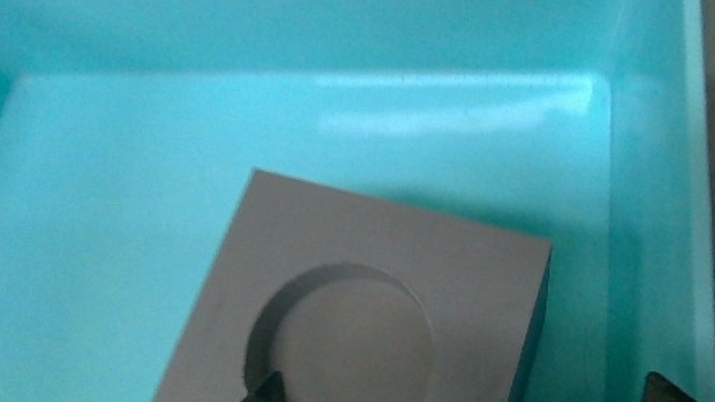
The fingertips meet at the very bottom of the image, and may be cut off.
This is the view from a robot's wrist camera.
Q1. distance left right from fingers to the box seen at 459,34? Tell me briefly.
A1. 1.6 cm to the right.

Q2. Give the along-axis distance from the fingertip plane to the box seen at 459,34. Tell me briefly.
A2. Roughly 19.5 cm ahead of the tips.

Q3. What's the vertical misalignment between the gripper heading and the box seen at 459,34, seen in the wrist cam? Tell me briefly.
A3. Target offset 1.2 cm up.

